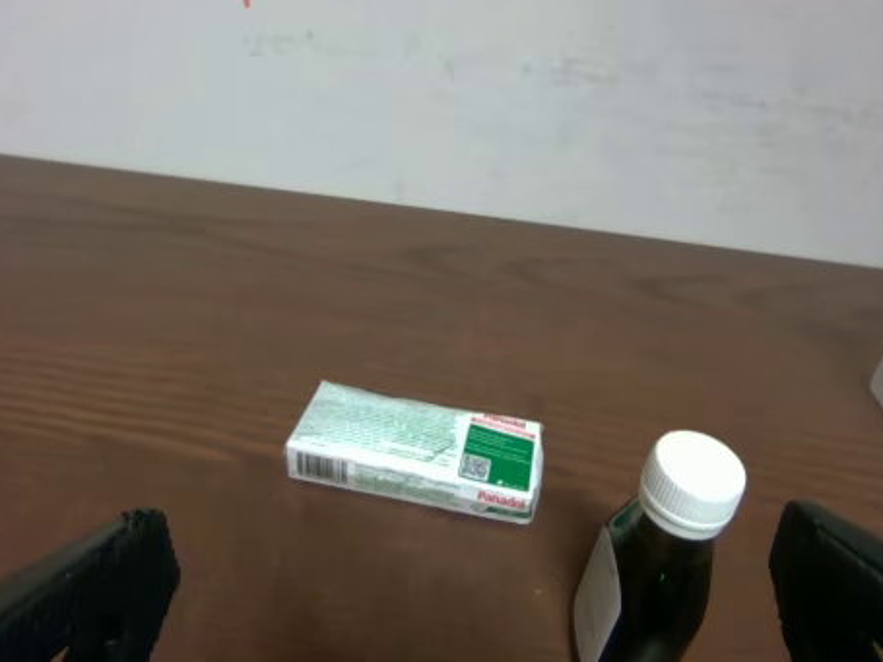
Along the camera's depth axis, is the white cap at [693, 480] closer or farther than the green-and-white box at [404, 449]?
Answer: closer
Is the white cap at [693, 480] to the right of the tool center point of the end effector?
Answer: yep
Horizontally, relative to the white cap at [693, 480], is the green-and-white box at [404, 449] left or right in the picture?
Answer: left
